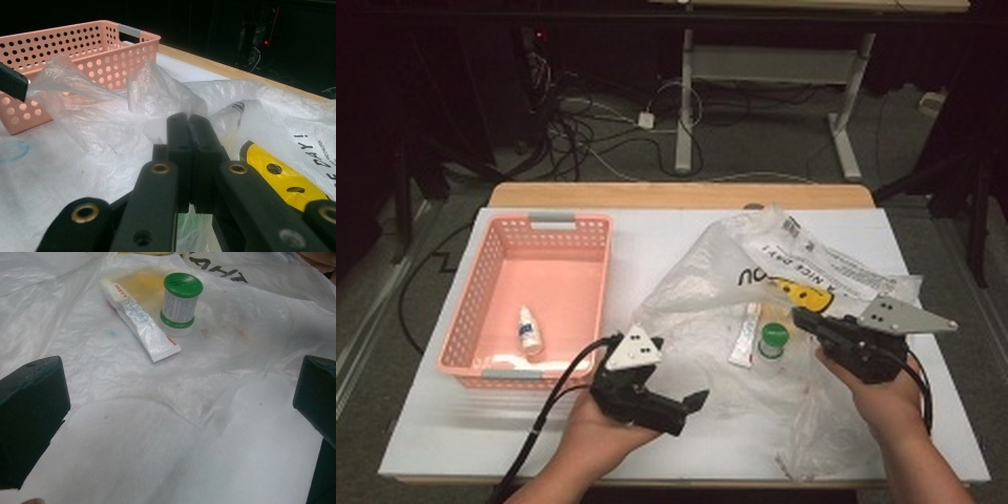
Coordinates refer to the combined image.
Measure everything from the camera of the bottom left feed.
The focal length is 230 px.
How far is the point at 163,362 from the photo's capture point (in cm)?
23.1

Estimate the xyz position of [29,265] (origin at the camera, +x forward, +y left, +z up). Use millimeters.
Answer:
(291, 178, 145)

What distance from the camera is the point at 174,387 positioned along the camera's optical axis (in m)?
0.21

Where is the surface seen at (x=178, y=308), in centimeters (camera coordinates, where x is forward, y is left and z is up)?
(23.1, -1.0, 7.1)

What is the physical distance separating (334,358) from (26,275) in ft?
1.26

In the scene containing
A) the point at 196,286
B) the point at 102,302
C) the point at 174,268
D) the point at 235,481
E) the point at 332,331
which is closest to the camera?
the point at 235,481

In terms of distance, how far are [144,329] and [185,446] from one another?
126 millimetres

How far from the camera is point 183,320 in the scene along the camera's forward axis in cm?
24.3

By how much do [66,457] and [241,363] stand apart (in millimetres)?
187

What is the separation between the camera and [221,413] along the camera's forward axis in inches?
8.10

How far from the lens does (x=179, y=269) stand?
1.123ft

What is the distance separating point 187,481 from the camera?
0.544ft

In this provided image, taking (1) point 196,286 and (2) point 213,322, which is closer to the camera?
(1) point 196,286

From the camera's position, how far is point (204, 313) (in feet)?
0.94

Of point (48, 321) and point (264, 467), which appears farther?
point (48, 321)

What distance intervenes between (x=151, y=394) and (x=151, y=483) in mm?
75

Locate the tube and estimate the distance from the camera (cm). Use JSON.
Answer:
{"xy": [139, 319], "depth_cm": 24.4}

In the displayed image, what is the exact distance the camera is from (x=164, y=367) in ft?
0.75
